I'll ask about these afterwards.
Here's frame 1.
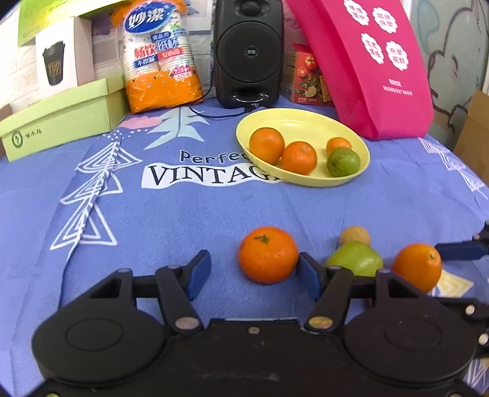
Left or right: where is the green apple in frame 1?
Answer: right
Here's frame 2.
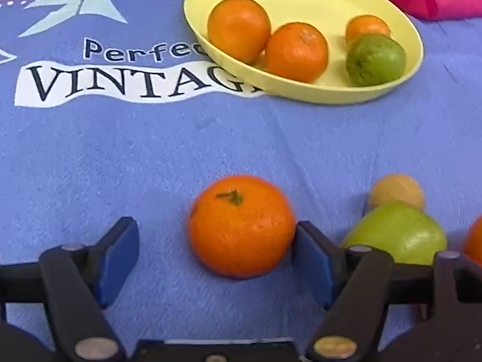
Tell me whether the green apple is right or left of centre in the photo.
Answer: right
